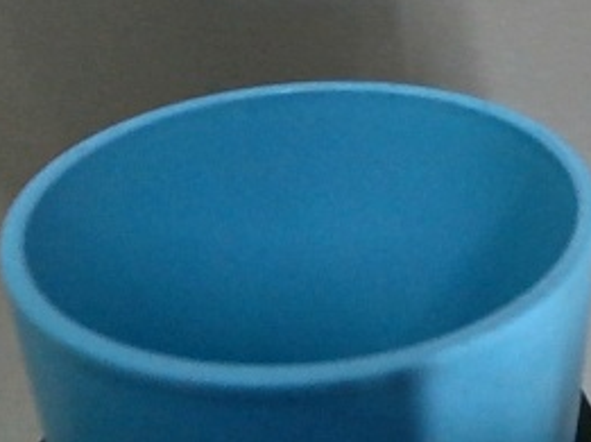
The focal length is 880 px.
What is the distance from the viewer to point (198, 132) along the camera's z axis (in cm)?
15.2

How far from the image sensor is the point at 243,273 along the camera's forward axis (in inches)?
6.36

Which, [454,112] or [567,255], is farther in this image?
[454,112]

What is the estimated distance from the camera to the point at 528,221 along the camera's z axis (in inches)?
5.56

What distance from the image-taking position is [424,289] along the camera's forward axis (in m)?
0.160

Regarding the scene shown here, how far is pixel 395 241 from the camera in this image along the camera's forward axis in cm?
16.0

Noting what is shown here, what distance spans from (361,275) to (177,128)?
0.043m

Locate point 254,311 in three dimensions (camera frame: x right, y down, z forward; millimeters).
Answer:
(-7, 16, 164)

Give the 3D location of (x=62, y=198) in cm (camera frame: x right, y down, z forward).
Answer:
(-3.4, -0.4, 13.6)

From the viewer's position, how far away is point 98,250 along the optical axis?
14.4 cm

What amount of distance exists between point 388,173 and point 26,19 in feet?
0.271

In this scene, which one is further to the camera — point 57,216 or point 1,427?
point 1,427

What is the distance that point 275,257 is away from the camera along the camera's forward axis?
0.162 metres

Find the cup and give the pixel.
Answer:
(306,350)

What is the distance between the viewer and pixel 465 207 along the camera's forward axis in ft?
0.498

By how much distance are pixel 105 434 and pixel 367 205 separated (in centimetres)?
6.8

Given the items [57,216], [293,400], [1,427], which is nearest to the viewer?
[293,400]
